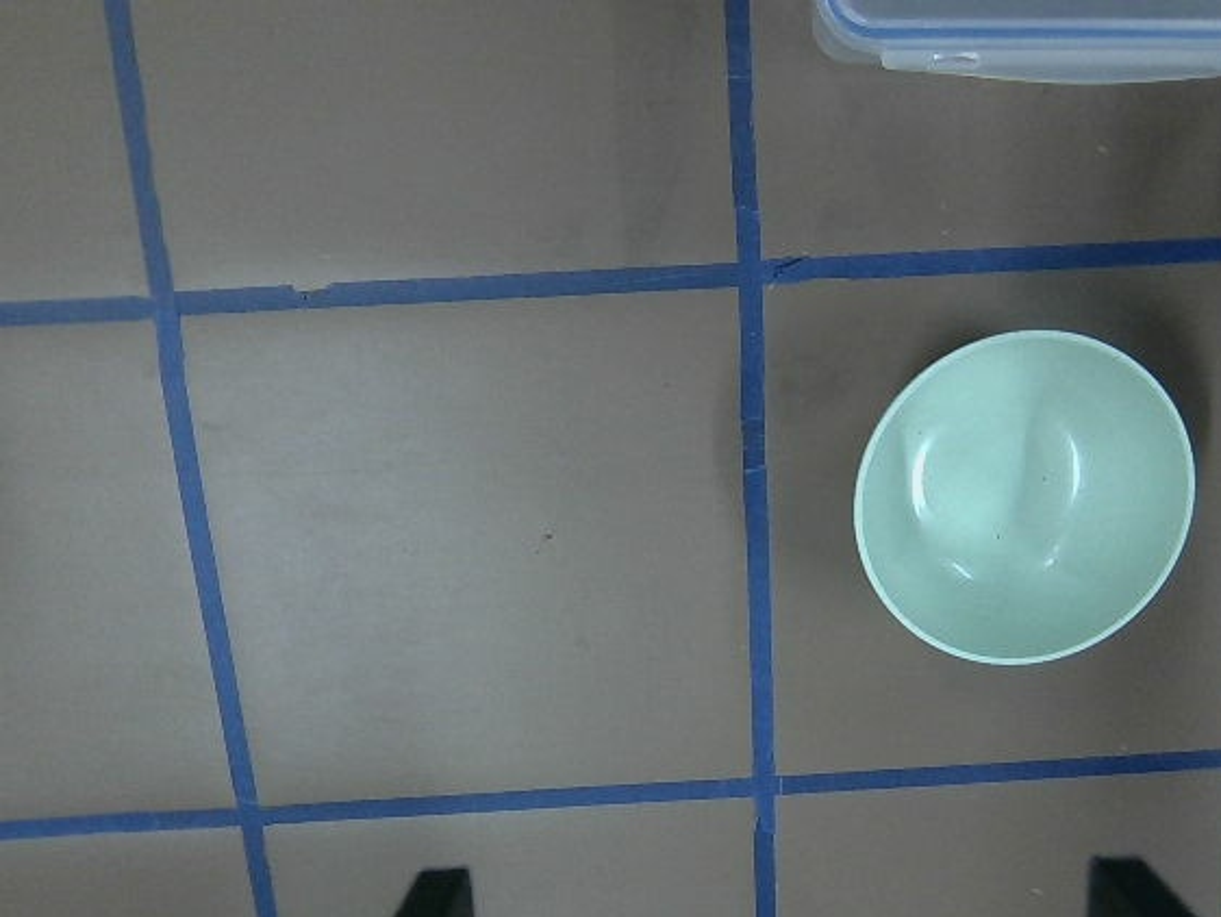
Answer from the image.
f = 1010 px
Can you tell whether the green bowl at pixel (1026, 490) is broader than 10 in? no
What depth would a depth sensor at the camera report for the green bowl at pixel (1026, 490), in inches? around 17.6 in
